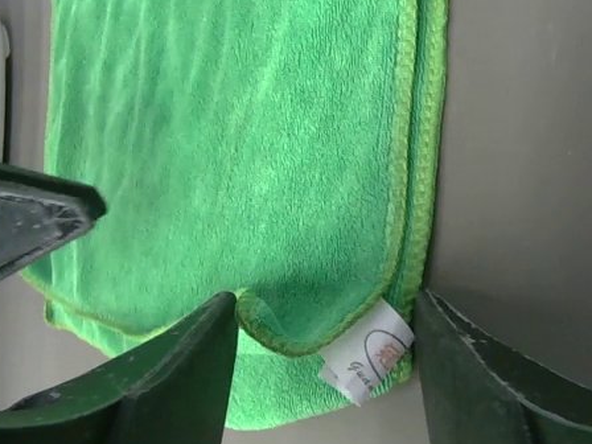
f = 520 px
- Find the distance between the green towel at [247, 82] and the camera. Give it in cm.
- I'd say 20.4 cm.
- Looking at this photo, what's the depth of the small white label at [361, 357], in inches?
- Approximately 5.7 in.
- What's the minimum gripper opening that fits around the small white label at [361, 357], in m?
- Just about 0.016 m.
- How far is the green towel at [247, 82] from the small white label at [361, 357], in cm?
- Estimated: 11.9 cm.
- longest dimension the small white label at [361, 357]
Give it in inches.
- 1.1 in.
